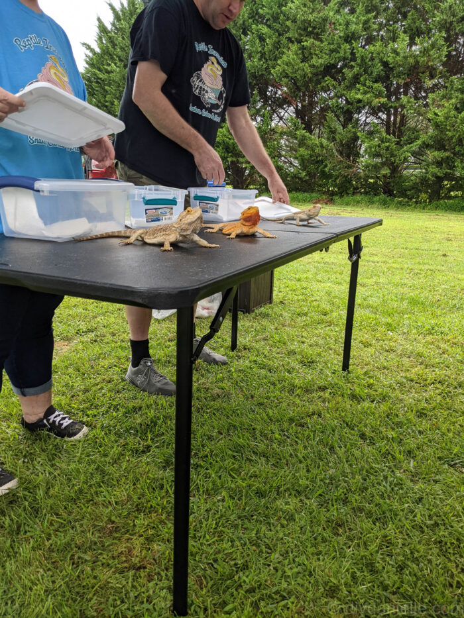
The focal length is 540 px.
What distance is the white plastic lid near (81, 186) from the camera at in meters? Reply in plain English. Approximately 1.67 metres.
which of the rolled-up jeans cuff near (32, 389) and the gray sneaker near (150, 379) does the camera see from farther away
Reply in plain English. My answer is the gray sneaker.
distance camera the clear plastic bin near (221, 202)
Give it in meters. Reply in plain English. 2.24 metres, roughly.
